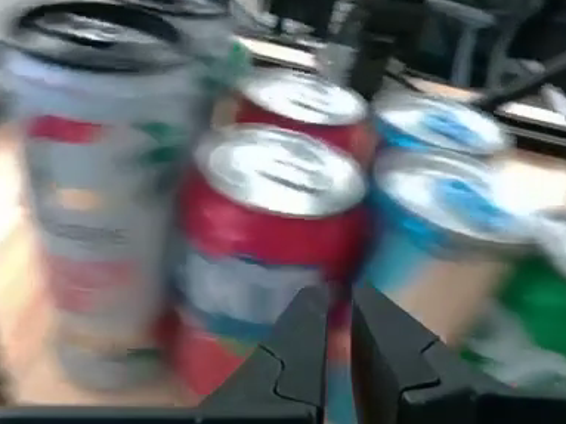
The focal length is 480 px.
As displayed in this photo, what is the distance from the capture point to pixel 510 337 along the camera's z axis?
0.580ft

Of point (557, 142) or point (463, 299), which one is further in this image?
point (557, 142)

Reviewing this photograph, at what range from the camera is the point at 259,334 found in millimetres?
170

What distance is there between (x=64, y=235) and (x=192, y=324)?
58 mm

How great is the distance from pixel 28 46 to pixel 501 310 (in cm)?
17.7

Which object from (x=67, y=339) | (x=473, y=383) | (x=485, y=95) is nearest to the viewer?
(x=473, y=383)

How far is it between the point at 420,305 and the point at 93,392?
0.512 feet

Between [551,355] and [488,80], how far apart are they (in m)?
2.031

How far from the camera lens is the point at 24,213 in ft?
1.206

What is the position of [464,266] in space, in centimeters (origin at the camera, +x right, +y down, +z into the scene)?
(5.8, 1.7, 15.1)

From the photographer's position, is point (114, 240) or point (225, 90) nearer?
point (114, 240)

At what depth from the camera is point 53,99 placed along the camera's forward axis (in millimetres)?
132

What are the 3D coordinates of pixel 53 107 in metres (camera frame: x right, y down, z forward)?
(-0.064, -0.029, 0.133)

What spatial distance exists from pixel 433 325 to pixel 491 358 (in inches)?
1.52

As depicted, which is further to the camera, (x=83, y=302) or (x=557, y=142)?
(x=557, y=142)

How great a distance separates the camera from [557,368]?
0.172 m

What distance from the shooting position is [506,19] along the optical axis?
181.1 centimetres

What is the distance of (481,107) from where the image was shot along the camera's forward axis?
64.5cm

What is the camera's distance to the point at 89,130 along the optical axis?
137 millimetres

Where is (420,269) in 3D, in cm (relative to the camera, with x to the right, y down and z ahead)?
(4.4, 1.9, 15.3)

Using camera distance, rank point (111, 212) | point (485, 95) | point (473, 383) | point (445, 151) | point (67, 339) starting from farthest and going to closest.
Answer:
1. point (485, 95)
2. point (67, 339)
3. point (445, 151)
4. point (111, 212)
5. point (473, 383)

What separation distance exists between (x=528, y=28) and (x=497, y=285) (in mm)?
2176

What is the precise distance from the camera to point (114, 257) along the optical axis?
168 millimetres
